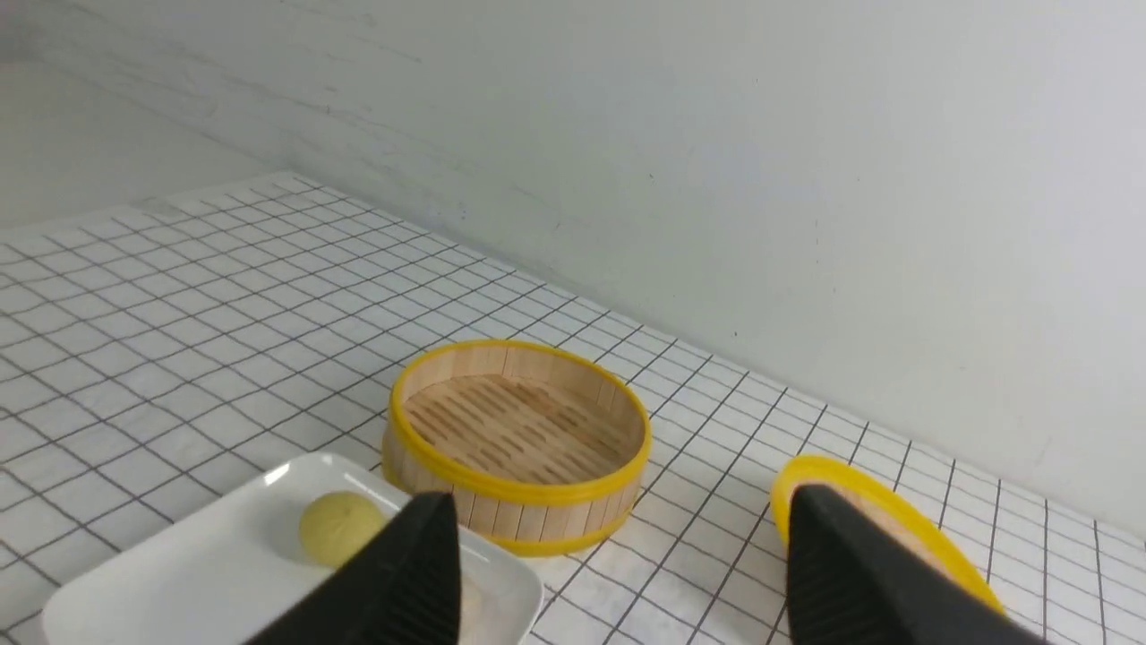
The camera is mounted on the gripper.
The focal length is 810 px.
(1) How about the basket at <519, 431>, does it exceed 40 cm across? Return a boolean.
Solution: false
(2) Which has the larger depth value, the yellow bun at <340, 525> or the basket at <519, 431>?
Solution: the basket
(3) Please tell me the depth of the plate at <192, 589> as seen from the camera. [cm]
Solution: 52.5 cm
